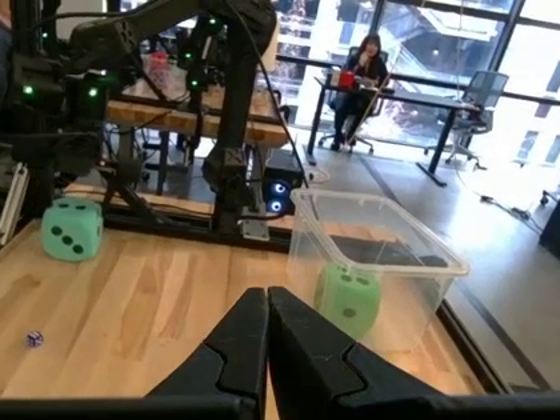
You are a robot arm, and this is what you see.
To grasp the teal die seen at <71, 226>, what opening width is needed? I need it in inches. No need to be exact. About 4 in.
